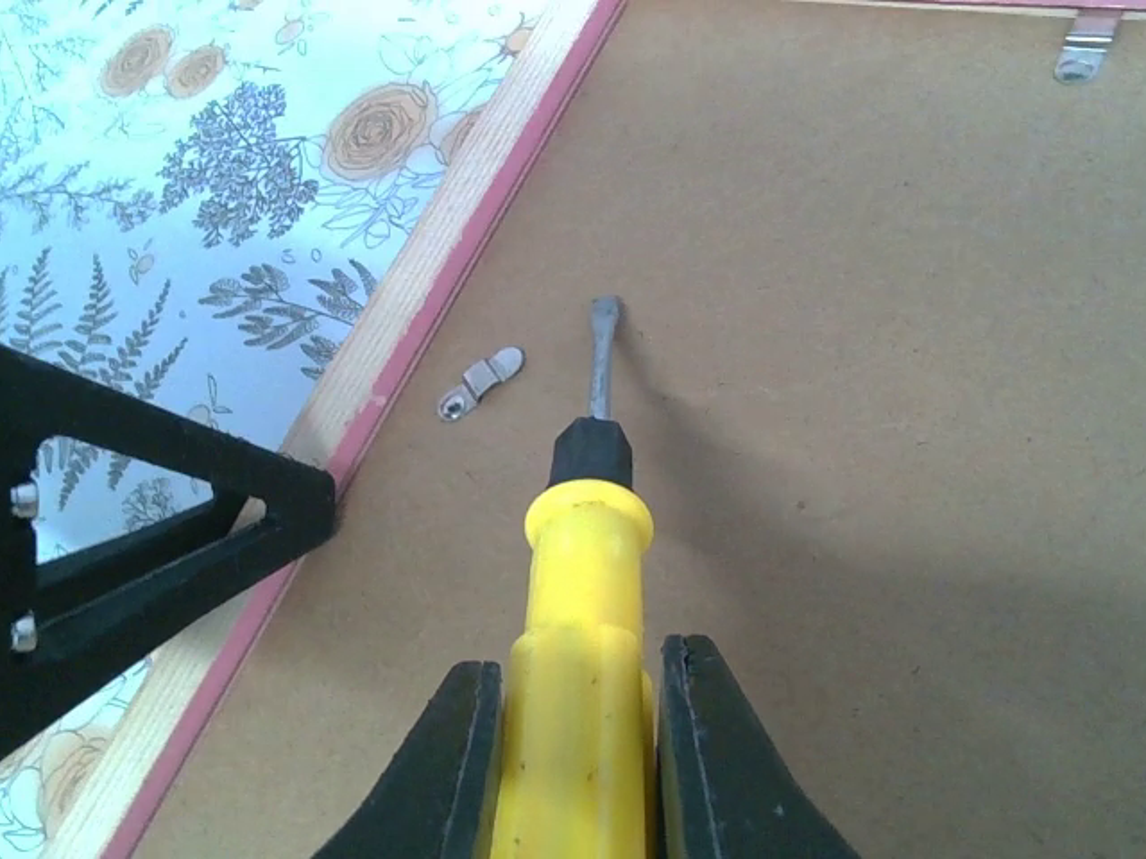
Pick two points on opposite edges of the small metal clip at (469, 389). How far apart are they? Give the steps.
Actual size: about 2.4 cm
Endpoints: (439, 415), (519, 349)
Size in pixels = sqrt((519 - 439)^2 + (415 - 349)^2) = 104 px
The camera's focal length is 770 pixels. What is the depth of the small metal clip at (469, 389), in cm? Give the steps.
Distance from the camera = focal length * actual size / size in pixels = 770 * 2.4 / 104 = 17.8 cm
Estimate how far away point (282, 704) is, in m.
0.163
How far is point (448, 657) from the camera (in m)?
0.154
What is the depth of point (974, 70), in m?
0.163
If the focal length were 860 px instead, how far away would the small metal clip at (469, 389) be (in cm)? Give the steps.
Distance from the camera = focal length * actual size / size in pixels = 860 * 2.4 / 104 = 19.8 cm
